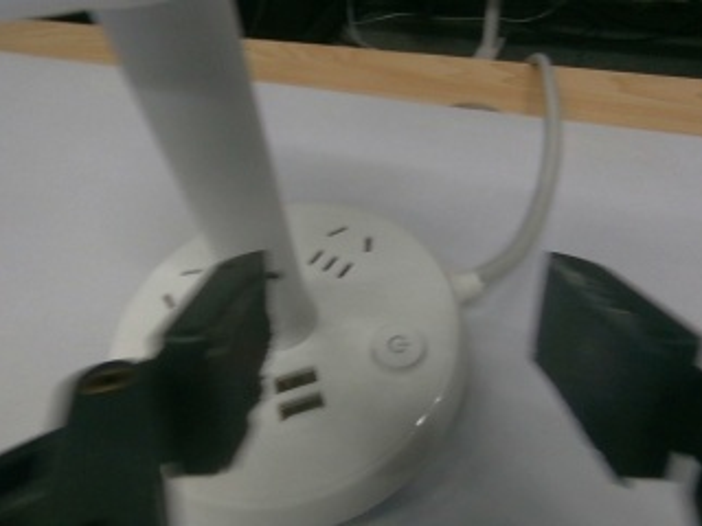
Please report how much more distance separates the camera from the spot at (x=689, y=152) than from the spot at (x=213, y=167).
The gap is 136 millimetres.
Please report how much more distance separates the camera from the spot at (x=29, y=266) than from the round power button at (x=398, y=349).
The gap is 84 millimetres.
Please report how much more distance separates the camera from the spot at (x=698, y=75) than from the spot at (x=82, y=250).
The gap is 1102 millimetres.
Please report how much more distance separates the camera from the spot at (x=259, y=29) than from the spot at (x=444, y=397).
The gap is 1280 millimetres.
